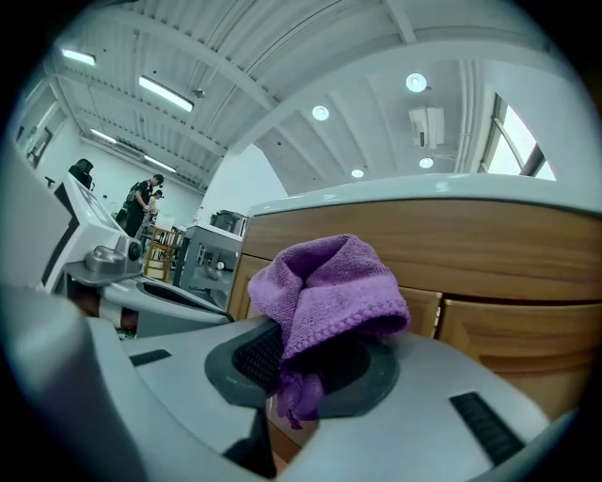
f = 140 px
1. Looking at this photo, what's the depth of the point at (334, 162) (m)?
Around 6.679 m.
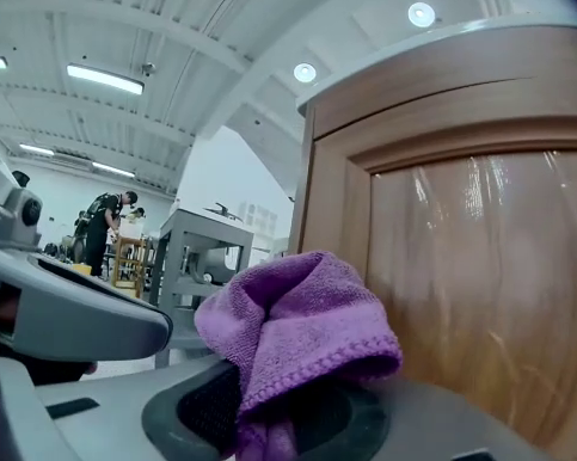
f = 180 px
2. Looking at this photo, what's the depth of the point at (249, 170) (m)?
Around 4.381 m.
